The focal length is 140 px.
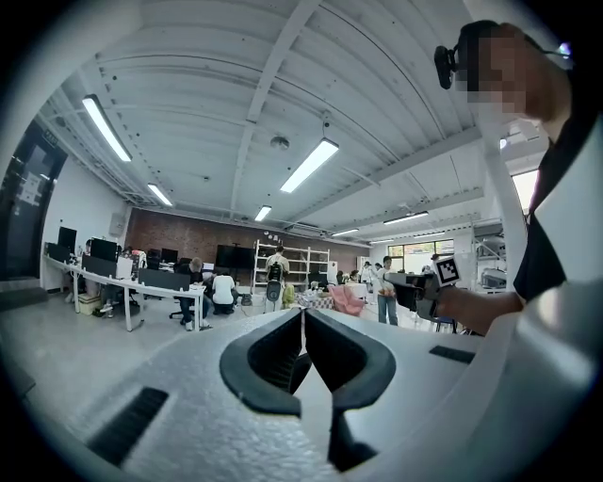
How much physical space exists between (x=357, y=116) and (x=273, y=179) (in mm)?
1806

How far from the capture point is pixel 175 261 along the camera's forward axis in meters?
3.341

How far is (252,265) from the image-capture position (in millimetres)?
4599

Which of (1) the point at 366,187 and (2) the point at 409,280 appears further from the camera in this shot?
(1) the point at 366,187

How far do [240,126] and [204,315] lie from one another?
10.130 ft

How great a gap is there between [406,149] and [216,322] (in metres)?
4.378

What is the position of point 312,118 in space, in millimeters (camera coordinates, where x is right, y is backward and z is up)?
(125, -1316, 1344)

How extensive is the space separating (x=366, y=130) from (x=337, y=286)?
3169mm

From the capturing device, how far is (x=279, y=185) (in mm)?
2844

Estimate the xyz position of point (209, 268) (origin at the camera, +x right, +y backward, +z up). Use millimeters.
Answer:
(-2840, -3937, -960)

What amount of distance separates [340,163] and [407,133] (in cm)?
104.7

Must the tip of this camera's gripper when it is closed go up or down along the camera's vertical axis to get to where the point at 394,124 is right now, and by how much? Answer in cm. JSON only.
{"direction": "up", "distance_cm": 136.2}

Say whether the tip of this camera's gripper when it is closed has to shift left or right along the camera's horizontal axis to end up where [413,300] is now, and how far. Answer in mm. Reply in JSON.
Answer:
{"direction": "right", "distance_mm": 278}

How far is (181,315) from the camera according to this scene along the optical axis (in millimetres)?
2153

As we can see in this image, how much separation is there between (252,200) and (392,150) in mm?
3230

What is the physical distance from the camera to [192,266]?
6.830 feet

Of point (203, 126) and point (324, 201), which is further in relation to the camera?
point (324, 201)

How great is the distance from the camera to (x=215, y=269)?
4.056 meters

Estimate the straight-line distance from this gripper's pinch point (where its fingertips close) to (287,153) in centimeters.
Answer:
223.3

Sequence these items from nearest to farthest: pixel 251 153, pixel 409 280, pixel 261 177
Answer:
pixel 409 280 < pixel 251 153 < pixel 261 177

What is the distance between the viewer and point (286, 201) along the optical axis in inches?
142.40

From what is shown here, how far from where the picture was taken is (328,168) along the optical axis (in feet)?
7.269

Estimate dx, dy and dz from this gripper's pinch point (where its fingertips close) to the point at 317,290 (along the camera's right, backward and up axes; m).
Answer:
(0.361, -2.897, -1.102)

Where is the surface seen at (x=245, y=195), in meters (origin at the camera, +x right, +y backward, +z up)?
(-1.369, -3.298, 1.051)

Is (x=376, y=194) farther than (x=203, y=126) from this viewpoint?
Yes

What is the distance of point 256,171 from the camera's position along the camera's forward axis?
236.8 cm

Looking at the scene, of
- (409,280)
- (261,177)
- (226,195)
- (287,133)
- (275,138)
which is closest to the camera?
(409,280)
